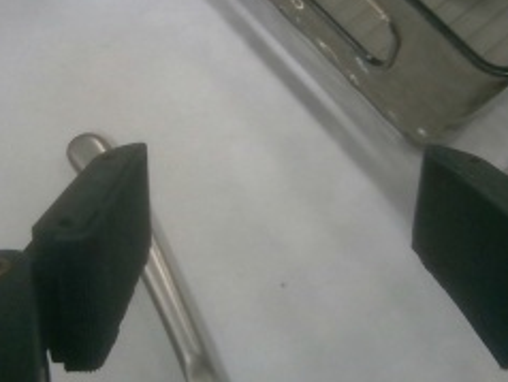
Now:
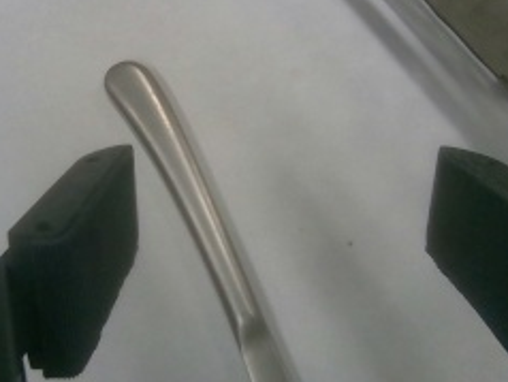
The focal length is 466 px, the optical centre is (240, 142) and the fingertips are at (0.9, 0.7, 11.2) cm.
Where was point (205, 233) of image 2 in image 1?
[156, 282]
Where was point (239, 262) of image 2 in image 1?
[186, 306]
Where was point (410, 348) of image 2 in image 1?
[338, 376]
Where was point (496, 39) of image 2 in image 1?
[396, 103]
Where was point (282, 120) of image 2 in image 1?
[222, 178]
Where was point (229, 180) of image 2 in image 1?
[177, 233]
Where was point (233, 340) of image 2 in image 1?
[182, 377]
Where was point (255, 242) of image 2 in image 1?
[200, 287]
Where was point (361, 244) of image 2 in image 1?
[292, 285]
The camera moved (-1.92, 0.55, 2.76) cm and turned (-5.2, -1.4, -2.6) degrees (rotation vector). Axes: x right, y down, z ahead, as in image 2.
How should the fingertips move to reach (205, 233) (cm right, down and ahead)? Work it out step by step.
Same point in image 1: (156, 282)
Lens distortion: small
Corrected for the turn = (156, 282) rotated by (5.2, 1.4, 2.6) degrees = (164, 233)
Parallax in x = 164 - 205 = -41 px
Pixels from centre = 164 - 240 = -76 px
Depth = (focal length · move right - pixels from centre · move ahead) / parallax = (466 · (-1.92) - (-76) · 2.76) / (-41) = (-894.72 - (-209.76)) / (-41) = -684.96 / (-41) = 16.7 cm
Right of the camera = (x - centre x) · depth / focal length = (205 - 240) · 16.7 / 466 = -1.3 cm
Down from the camera = (y - centre y) · depth / focal length = (233 - 142) · 16.7 / 466 = 3.3 cm
Offset = (right, down, depth) - fingertips = (-1.3, 3.3, 16.7) - (0.9, 0.7, 11.2) = (-2.2, 2.6, 5.5) cm
Would the fingertips close on that exact spot? no
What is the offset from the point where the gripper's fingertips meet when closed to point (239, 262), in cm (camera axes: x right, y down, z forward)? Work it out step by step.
Same point in image 1: (186, 306)
Lens distortion: small
Corrected for the turn = (186, 306) rotated by (5.2, 1.4, 2.6) degrees = (193, 257)
Parallax in x = 193 - 239 = -46 px
Pixels from centre = 193 - 240 = -47 px
Depth = (focal length · move right - pixels from centre · move ahead) / parallax = (466 · (-1.92) - (-47) · 2.76) / (-46) = (-894.72 - (-129.72)) / (-46) = -765 / (-46) = 16.6 cm
Right of the camera = (x - centre x) · depth / focal length = (239 - 240) · 16.6 / 466 = 0.0 cm
Down from the camera = (y - centre y) · depth / focal length = (262 - 142) · 16.6 / 466 = 4.3 cm
Offset = (right, down, depth) - fingertips = (0.0, 4.3, 16.6) - (0.9, 0.7, 11.2) = (-0.9, 3.6, 5.4) cm
Would the fingertips close on that exact spot? no
